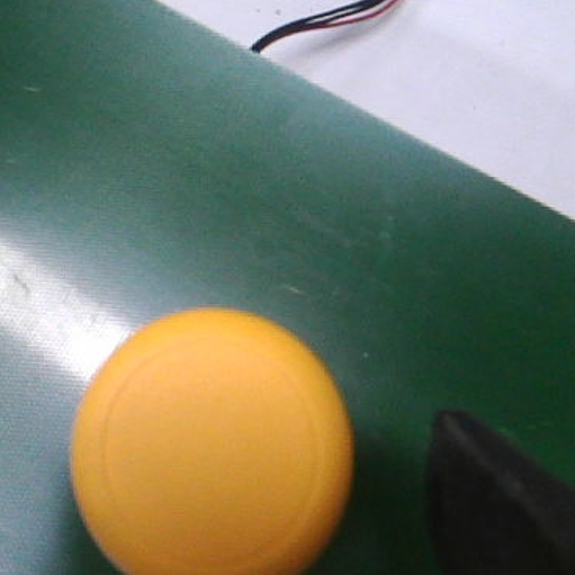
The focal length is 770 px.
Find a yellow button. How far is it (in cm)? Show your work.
Pixel: (213, 442)
Opposite edges: (110, 560), (314, 356)
Size in pixels = sqrt((314 - 110)^2 + (560 - 356)^2) = 288 px
Real size ≈ 4.3 cm
Distance from the camera = focal length * real size / size in pixels = 770 * 4.3 / 288 = 11.5 cm
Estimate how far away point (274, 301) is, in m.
0.181
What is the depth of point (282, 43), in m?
0.274
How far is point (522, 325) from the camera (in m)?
0.176
